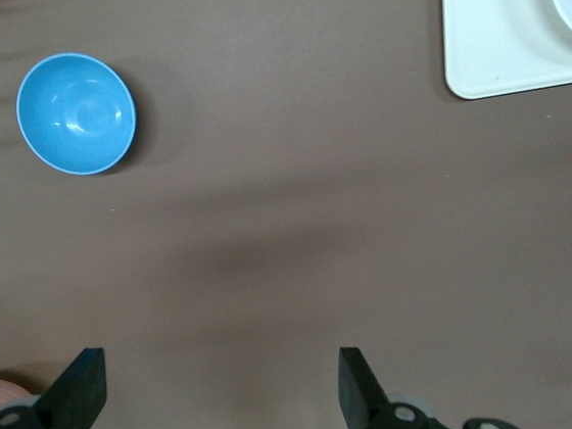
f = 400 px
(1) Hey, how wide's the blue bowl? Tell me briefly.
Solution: Something like 5.4 inches.
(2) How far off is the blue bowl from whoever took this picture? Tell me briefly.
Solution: Maybe 19.1 inches.
